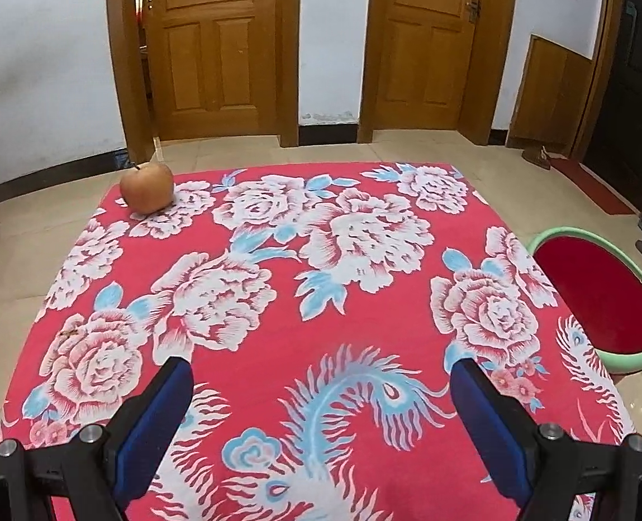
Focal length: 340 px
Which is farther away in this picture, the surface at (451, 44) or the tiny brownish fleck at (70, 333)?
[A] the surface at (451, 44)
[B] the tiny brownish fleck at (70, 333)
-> A
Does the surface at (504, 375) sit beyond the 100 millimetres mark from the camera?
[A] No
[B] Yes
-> B
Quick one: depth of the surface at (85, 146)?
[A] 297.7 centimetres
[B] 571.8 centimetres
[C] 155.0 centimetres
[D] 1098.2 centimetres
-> C
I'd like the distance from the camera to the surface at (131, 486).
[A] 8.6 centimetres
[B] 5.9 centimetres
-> B
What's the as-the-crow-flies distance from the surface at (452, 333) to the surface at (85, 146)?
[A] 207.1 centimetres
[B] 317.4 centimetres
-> A
